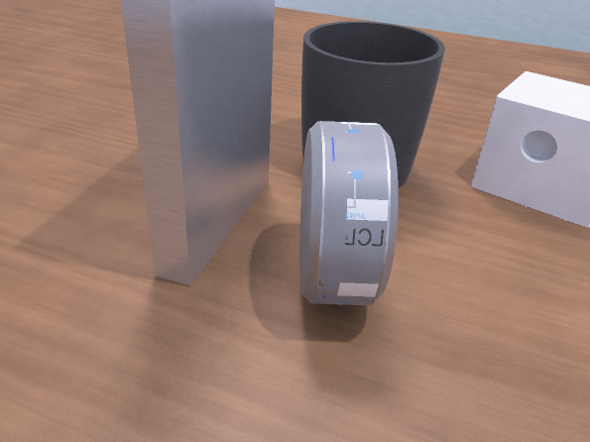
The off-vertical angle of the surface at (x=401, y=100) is 2°.
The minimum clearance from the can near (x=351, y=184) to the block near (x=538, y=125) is 10.3 cm.
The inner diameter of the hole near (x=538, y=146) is 2.0 cm.
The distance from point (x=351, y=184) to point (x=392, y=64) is 11.4 cm.
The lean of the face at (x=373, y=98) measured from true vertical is 2°.
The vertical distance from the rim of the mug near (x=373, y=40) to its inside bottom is 8.2 cm.
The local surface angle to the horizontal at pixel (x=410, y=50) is 89°.
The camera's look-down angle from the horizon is 35°.
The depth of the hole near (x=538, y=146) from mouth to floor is 0.8 cm.
